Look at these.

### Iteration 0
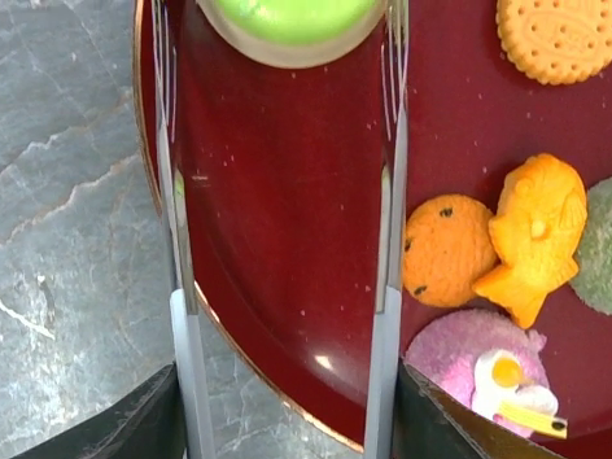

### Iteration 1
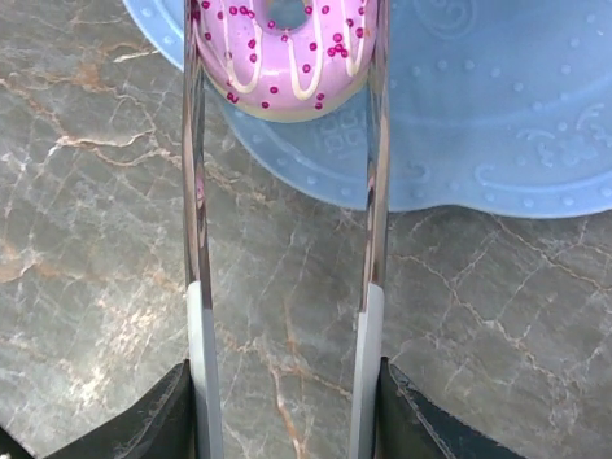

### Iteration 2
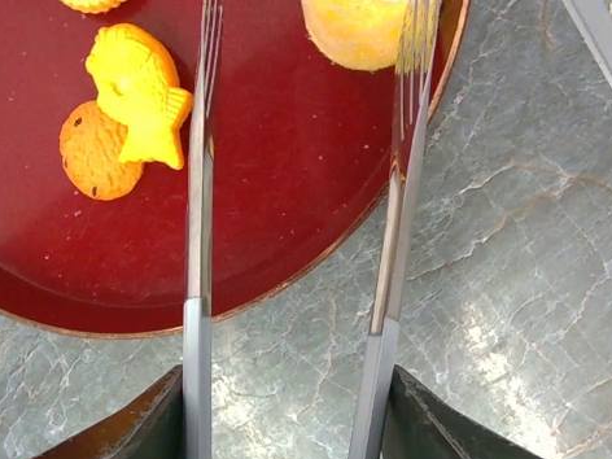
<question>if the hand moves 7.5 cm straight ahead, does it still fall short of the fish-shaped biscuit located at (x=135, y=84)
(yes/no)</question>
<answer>yes</answer>
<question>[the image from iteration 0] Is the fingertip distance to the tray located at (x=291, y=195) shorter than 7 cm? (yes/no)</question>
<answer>no</answer>
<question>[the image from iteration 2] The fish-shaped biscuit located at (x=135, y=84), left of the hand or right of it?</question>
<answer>left</answer>
